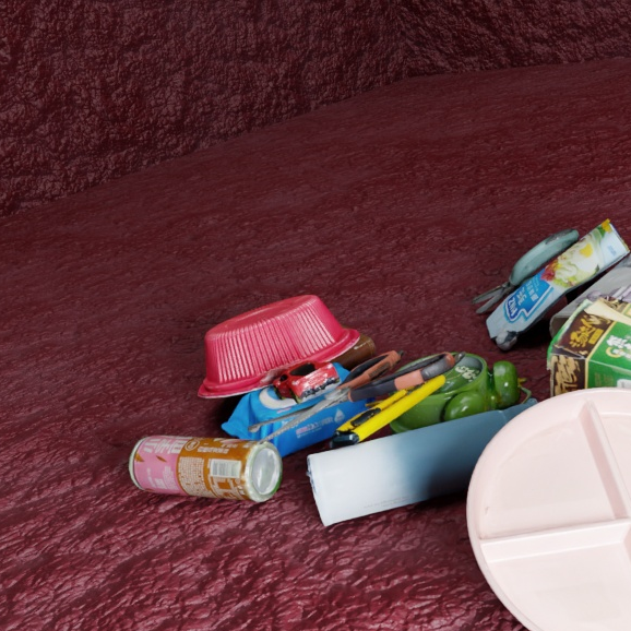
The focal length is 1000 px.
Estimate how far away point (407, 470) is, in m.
0.843
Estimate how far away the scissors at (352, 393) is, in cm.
95.5
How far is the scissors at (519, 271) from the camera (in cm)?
123.9
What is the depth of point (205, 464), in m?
0.933
